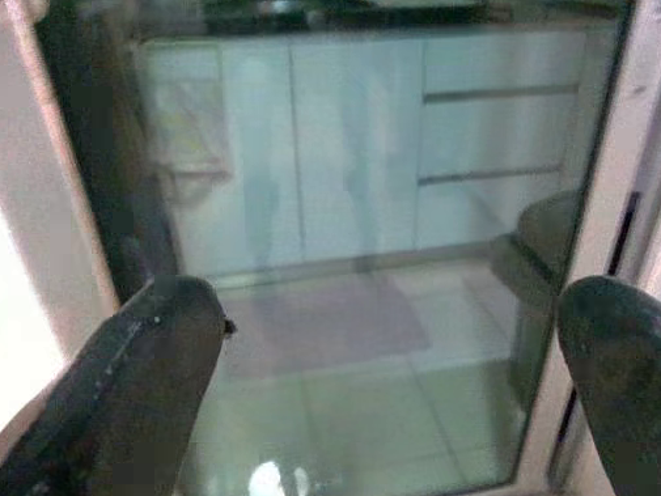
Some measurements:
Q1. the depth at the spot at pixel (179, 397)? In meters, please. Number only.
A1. 0.081

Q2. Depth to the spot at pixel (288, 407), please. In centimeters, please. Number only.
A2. 84.8

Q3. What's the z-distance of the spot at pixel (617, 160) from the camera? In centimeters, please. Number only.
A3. 63.7

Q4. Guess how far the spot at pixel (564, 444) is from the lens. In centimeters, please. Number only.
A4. 87.6

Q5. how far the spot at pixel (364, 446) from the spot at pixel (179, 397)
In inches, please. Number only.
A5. 34.0

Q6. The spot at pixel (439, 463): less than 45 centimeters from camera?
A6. nope

